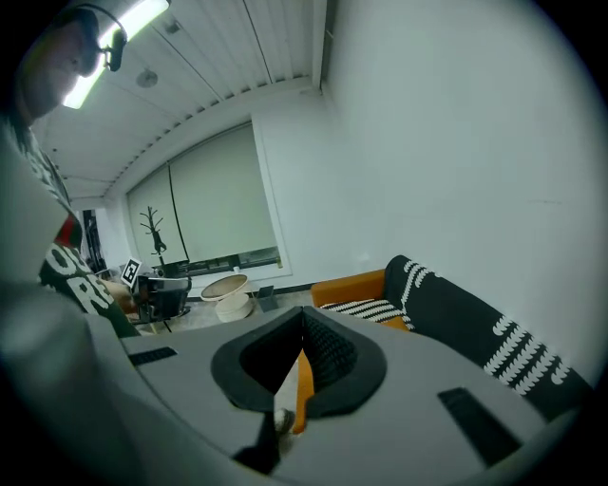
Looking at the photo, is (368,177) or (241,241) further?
(241,241)

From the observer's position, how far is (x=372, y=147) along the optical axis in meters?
0.920

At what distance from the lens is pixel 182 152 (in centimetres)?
170.9

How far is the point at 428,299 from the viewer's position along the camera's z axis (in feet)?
1.764

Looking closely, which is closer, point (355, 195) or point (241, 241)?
point (355, 195)

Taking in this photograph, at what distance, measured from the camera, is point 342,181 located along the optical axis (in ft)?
5.221

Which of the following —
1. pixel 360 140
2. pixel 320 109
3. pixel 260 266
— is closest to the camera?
pixel 360 140

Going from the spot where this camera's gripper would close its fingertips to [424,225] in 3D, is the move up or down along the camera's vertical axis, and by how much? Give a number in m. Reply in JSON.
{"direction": "up", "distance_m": 0.129}

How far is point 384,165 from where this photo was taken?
857mm

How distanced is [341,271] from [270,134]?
6.436ft

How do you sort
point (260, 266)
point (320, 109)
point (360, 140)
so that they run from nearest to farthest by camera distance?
point (360, 140) → point (320, 109) → point (260, 266)

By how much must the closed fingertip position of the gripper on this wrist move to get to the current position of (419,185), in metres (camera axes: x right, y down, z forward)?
(0.585, -0.329, 0.486)

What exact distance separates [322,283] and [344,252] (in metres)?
0.827

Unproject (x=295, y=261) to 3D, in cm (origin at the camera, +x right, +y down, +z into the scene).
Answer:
(-12.1, 27.6, 182.8)

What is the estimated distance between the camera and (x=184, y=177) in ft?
5.902

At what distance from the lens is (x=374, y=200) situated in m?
1.121

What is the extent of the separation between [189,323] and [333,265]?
2.144 meters

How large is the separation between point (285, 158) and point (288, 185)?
12.88 inches

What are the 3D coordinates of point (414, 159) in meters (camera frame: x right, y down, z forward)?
(0.552, -0.405, 0.569)

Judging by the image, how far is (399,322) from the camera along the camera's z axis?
56.9 centimetres

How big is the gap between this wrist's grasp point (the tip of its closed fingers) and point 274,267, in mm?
1959

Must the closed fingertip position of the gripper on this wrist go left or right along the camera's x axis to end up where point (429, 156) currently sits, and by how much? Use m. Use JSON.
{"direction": "right", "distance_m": 0.560}

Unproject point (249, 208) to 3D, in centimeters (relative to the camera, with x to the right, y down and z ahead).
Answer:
(-74.9, -42.5, 183.4)

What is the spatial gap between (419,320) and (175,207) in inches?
126.77

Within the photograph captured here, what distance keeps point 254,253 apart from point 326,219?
1.222m

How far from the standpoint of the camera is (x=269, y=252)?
2.103 metres

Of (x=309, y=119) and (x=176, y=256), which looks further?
(x=176, y=256)
